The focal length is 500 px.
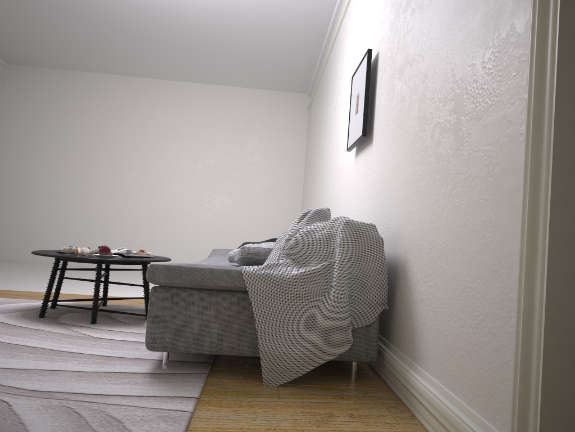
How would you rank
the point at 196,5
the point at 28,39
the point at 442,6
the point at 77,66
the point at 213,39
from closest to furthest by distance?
the point at 442,6 < the point at 196,5 < the point at 213,39 < the point at 28,39 < the point at 77,66

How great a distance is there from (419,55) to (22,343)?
246 cm

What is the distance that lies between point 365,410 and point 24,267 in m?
6.63

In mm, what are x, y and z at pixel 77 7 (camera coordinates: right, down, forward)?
(-2713, -2470, 5874)

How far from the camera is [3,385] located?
191cm

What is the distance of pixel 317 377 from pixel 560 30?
1.80 m

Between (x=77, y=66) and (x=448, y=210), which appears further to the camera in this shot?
(x=77, y=66)

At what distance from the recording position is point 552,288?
1151 mm

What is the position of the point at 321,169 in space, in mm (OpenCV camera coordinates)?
(169, -564, 5987)

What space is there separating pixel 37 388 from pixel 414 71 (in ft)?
6.89

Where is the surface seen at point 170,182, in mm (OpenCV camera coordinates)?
(-2310, -573, 8388)

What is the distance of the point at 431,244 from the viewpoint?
1951 millimetres

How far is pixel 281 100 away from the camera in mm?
8627

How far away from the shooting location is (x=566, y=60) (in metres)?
1.18

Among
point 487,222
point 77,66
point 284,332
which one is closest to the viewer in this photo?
point 487,222

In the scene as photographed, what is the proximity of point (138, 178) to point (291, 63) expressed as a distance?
324 centimetres

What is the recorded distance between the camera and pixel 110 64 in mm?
7860

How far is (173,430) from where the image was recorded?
1.60 metres

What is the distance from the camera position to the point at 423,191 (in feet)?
6.90

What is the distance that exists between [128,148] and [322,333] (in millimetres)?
7097

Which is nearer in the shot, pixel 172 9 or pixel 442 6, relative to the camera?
pixel 442 6

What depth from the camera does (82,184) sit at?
825cm

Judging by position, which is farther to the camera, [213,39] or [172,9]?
[213,39]
